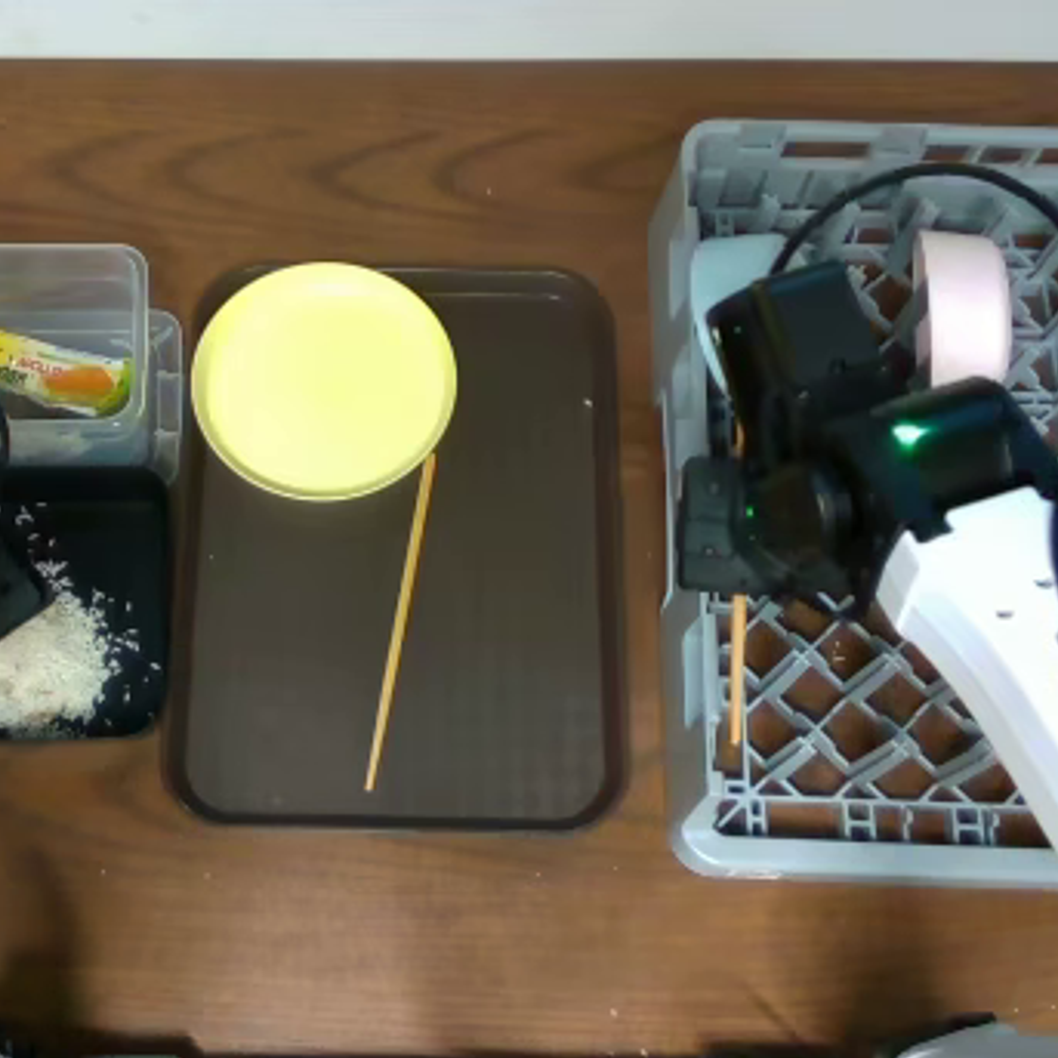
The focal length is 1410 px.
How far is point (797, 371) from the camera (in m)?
0.580
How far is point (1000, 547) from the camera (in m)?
0.490
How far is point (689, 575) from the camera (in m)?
0.697
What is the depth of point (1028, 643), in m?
0.471
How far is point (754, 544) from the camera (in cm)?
66.3
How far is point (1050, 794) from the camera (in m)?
0.467
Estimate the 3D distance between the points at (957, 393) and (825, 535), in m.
0.073
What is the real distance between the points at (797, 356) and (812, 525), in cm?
8.5
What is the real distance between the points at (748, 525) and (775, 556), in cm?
2.3
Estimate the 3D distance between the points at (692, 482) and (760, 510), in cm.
6.8
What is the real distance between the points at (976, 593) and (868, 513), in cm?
5.0
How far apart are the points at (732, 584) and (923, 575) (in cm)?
20.0
